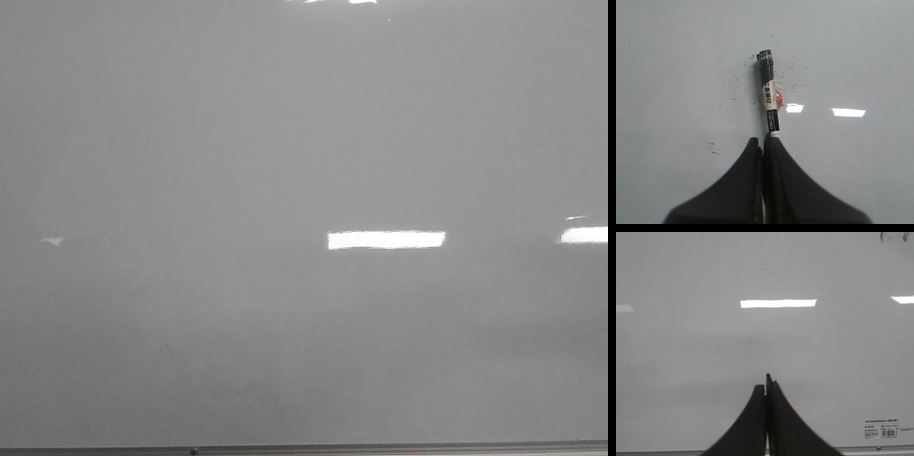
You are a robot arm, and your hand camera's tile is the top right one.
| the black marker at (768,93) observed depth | 0.29 m |
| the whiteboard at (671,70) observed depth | 0.33 m |
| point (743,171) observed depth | 0.09 m |
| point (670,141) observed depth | 0.32 m |
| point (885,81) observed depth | 0.32 m |
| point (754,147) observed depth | 0.11 m |
